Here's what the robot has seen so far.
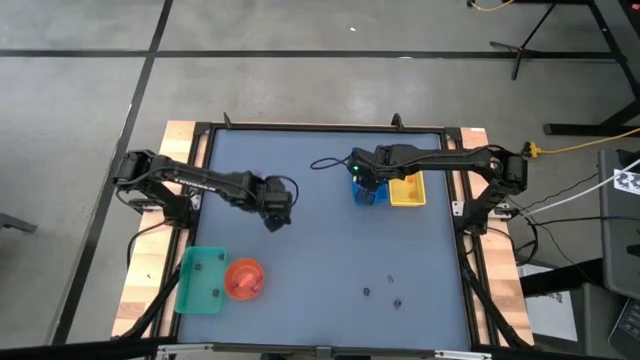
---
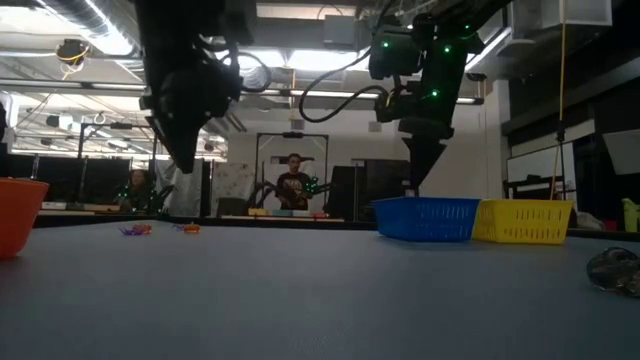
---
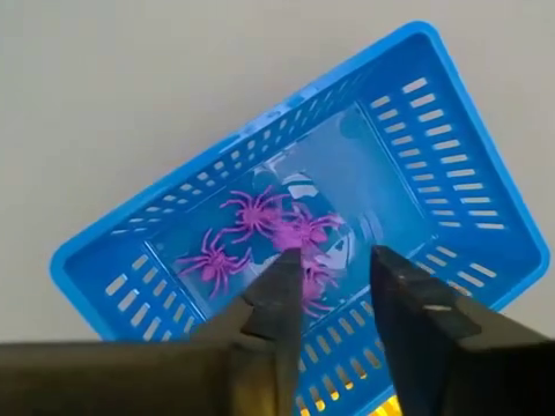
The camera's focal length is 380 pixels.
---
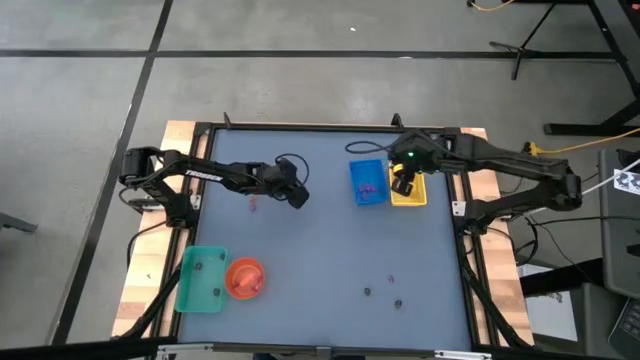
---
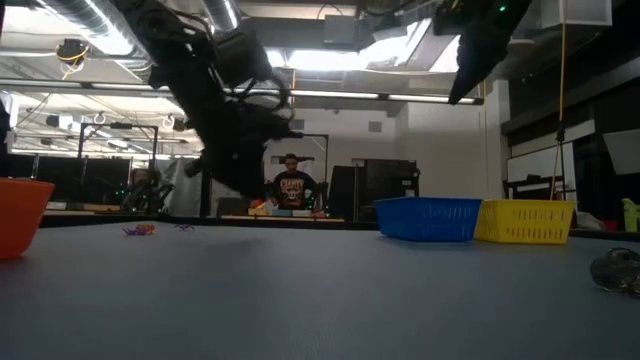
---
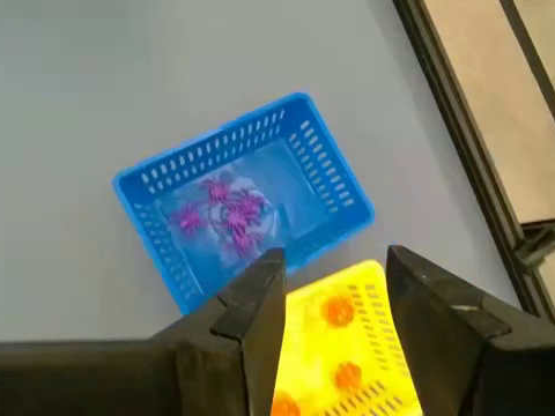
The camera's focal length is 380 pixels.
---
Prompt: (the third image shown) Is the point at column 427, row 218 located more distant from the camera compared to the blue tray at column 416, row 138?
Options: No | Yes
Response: Yes

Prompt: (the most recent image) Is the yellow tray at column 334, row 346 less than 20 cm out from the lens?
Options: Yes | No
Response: No

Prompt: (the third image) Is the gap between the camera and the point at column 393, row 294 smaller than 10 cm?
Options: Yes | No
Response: Yes

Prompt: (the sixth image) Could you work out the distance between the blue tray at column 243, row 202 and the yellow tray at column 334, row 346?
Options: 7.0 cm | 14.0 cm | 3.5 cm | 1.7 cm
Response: 14.0 cm

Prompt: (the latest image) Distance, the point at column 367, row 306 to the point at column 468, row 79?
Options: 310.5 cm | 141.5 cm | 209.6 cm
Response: 141.5 cm

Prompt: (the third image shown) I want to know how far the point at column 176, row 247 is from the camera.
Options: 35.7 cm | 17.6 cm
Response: 17.6 cm

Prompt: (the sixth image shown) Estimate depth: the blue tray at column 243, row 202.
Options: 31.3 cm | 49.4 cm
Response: 31.3 cm

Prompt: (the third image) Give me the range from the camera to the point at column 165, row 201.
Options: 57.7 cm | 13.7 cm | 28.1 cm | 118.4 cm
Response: 13.7 cm

